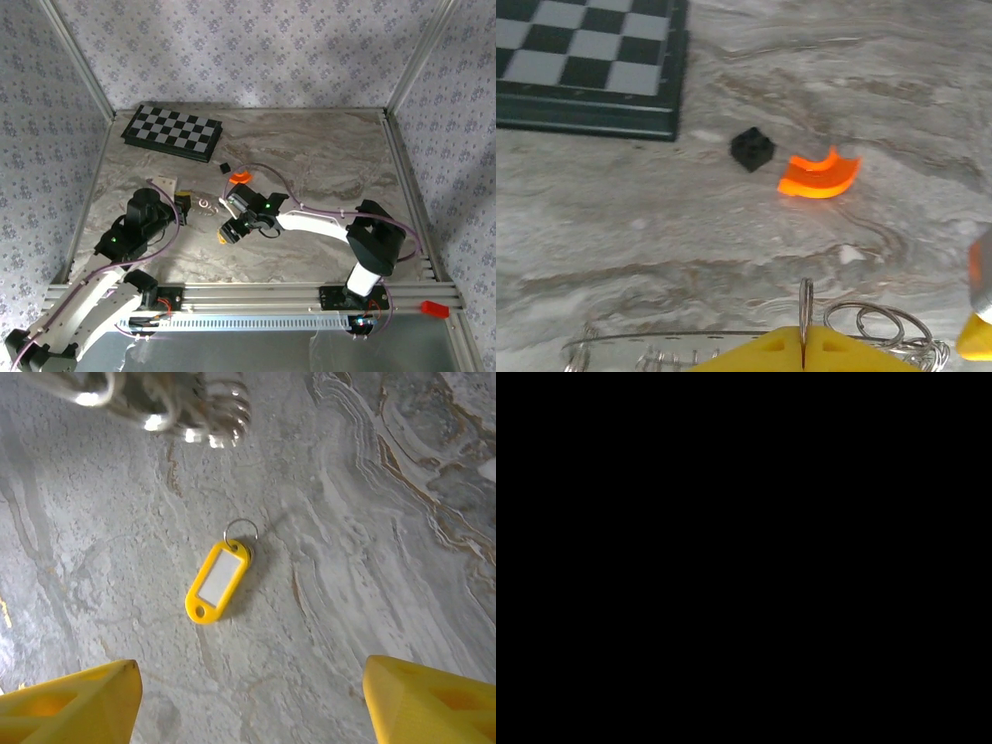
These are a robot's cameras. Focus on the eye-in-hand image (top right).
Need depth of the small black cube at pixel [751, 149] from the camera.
~0.362 m.
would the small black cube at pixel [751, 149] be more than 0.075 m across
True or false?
False.
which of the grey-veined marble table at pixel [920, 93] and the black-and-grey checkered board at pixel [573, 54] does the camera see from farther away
The grey-veined marble table.
